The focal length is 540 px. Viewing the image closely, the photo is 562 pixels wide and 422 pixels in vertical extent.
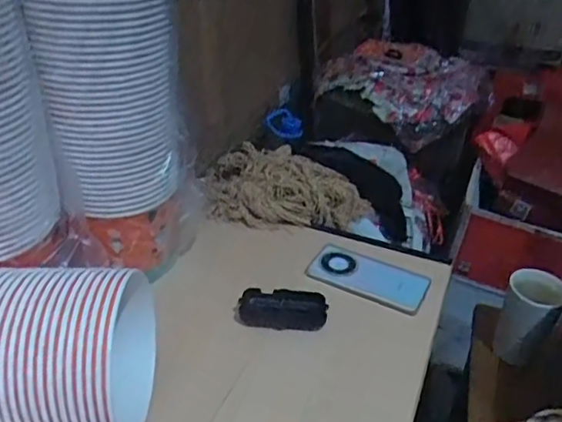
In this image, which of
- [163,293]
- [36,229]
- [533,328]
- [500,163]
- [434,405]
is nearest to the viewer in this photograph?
[36,229]

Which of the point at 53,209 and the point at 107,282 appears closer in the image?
the point at 107,282

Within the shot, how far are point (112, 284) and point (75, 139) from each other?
6.81 inches

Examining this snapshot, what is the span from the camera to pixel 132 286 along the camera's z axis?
1.817 ft

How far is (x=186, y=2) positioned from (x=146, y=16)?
2.380 feet

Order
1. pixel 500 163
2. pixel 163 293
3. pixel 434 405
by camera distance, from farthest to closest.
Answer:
pixel 500 163 > pixel 434 405 > pixel 163 293

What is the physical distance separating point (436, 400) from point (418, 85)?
871mm

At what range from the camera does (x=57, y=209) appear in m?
0.602

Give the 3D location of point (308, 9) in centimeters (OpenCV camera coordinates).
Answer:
(7.7, -56.7, 152.4)

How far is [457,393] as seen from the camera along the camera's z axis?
1.237 m

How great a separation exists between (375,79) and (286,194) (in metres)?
0.755

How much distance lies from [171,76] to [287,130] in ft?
3.149

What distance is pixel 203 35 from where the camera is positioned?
1.307 m

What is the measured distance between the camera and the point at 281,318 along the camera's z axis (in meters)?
0.692

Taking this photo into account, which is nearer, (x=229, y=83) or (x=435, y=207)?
(x=435, y=207)

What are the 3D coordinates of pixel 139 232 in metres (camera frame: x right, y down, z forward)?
(-0.179, 0.027, 0.685)

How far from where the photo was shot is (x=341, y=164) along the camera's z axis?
1322mm

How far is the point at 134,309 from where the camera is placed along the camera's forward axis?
0.554m

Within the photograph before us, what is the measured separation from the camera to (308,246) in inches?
33.75

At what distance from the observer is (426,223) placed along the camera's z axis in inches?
49.60

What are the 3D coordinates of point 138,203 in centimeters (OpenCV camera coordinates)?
(-16.9, -0.9, 64.3)

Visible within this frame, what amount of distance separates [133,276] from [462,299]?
40.98 inches

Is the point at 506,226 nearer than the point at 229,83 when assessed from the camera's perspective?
Yes
